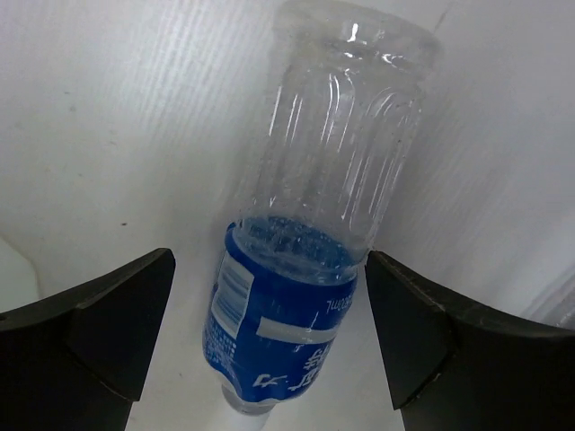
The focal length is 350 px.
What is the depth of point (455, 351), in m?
0.073
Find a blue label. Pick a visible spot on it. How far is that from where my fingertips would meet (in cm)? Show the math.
Where the fingertips would meet: at (267, 258), depth ≈ 14.9 cm
Blue label: at (272, 323), depth ≈ 13.9 cm
Ahead = object depth - fingertip depth = 13.9 - 14.9 = -1.0 cm
Right of the fingertips ≈ 0.2 cm
Down from the fingertips ≈ 2.4 cm
Distance = √(ahead² + right² + down²) = √((-1.0)² + 0.2² + 2.4²) = 2.6 cm
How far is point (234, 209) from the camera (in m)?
0.189
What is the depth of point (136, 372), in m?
0.115
